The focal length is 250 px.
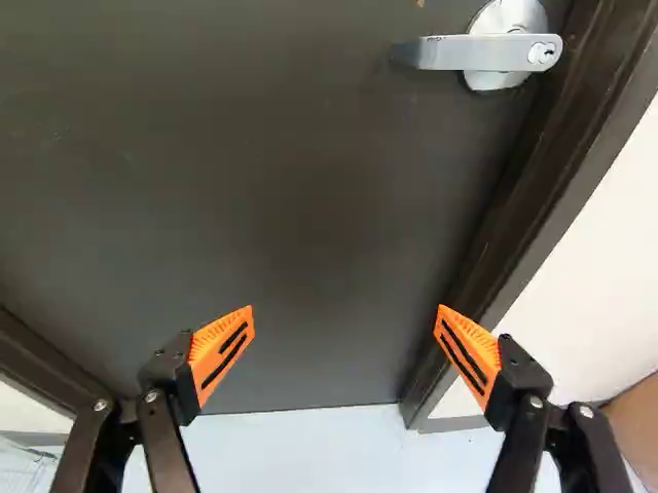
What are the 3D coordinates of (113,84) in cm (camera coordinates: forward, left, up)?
(25.2, 23.8, 18.4)

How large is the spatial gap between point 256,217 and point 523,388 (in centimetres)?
34.9

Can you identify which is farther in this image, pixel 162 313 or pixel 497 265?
pixel 162 313

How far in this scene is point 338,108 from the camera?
28.1cm

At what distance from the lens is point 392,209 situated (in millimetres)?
369

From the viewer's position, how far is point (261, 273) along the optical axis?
44.0 centimetres

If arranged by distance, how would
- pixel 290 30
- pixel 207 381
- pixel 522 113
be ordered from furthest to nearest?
pixel 522 113, pixel 290 30, pixel 207 381

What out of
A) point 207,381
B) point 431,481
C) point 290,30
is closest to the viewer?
point 207,381

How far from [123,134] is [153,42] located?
0.109 meters

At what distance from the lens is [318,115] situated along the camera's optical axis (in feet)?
0.932

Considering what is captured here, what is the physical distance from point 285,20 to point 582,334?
0.808 metres

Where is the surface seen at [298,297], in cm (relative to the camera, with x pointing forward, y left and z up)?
(48.5, 7.7, -8.0)

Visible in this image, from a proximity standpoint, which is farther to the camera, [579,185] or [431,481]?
[431,481]

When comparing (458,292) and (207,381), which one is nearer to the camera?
(207,381)

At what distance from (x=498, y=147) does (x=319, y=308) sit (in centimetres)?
40.4

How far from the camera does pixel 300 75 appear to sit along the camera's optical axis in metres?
0.259

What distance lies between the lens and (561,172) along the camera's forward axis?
0.269m

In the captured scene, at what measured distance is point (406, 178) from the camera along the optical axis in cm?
34.0

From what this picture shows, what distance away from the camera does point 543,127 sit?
0.914 feet

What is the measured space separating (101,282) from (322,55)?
1.687 feet

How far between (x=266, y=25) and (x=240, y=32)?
2.7 centimetres

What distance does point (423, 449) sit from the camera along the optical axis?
76.4cm

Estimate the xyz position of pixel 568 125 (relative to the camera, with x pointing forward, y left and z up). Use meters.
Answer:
(0.256, -0.248, 0.141)
